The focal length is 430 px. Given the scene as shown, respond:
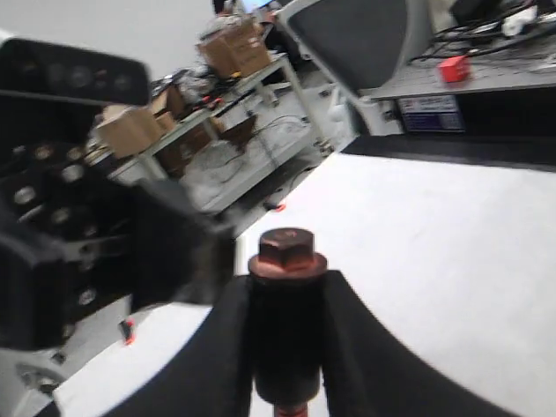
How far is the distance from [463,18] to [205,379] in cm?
90.9

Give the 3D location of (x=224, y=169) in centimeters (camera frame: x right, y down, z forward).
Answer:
(-34.4, -24.8, 274.4)

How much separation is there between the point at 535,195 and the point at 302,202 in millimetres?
366

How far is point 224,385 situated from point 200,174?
2742mm

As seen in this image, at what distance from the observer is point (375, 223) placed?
593mm

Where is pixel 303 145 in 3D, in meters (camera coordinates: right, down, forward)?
(0.162, -0.396, 2.705)

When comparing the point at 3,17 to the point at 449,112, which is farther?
the point at 3,17

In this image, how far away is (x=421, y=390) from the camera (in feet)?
0.231

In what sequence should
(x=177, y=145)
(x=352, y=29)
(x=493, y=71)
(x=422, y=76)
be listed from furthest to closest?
(x=177, y=145) → (x=352, y=29) → (x=422, y=76) → (x=493, y=71)

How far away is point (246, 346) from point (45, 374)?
1.515 metres

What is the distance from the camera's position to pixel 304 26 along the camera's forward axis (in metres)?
1.292

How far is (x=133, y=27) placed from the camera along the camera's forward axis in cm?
371.3

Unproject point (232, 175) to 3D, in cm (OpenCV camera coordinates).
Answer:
(-29.3, -20.9, 274.2)

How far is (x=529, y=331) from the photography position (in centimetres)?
36.3

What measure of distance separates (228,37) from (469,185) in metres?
2.031

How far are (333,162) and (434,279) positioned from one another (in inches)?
15.92

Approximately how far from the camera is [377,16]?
1135 millimetres

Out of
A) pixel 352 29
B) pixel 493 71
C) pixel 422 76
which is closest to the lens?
pixel 493 71

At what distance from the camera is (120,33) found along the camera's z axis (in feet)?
12.084

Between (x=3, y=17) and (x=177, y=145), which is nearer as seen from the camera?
(x=177, y=145)

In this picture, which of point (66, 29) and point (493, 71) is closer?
point (493, 71)

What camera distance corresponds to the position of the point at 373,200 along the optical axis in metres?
0.644

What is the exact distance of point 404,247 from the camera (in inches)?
20.63
